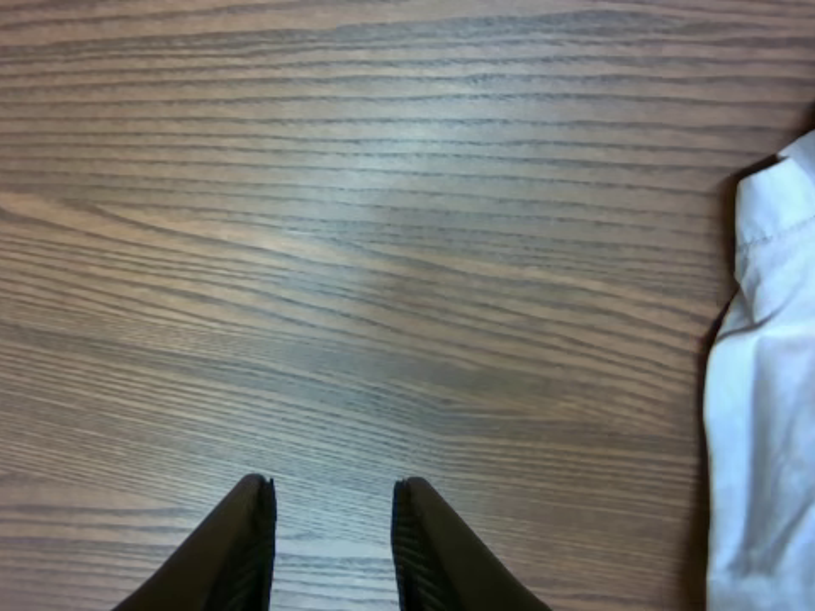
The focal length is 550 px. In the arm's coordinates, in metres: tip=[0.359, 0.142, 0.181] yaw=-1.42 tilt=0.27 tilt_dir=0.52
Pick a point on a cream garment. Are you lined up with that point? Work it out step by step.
Cream garment: at (795, 357)
Going straight down, the gripper lands at: (370, 306)
Error right in the image ≈ 0.189 m
Error up in the image ≈ -0.015 m
Image right, in the arm's axes = (cos(yaw), sin(yaw)) = (cos(-1.42), sin(-1.42)) = (0.150, -0.989)
Image up, in the arm's axes = (-sin(yaw), cos(yaw)) = (0.989, 0.150)
Move = error right * image right + error up * image up = 0.189 * (0.150, -0.989) + (-0.015) * (0.989, 0.150) = (0.014, -0.189) m
Target = tip + move = (0.359, 0.142) + (0.014, -0.189) = (0.373, -0.047) m
Distance to move = sqrt(0.014^2 + (-0.189)^2) = 0.190 m
Lined up (within 0.02 m)? 0.190 >= 0.02, so no
